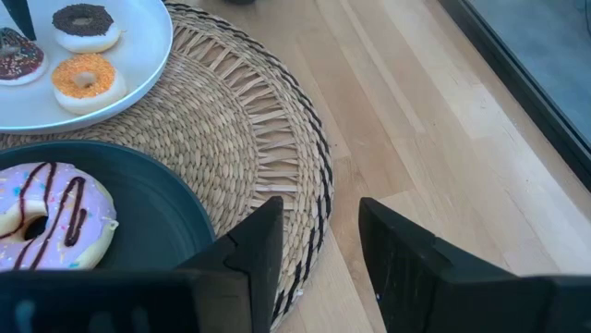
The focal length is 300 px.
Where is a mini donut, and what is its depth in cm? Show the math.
Location: (89, 82)
Edge pixels: (56, 98), (115, 68)
Size in pixels = √((115 - 56)² + (98 - 68)²) = 66 px
True size ≈ 4.8 cm
Depth = focal length × true size / size in pixels = 300 × 4.8 / 66 = 21.8 cm
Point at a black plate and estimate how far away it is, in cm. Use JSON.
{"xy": [164, 232], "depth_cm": 20.8}
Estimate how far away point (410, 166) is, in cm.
29.0
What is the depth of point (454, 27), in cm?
40.9
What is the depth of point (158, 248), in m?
0.204
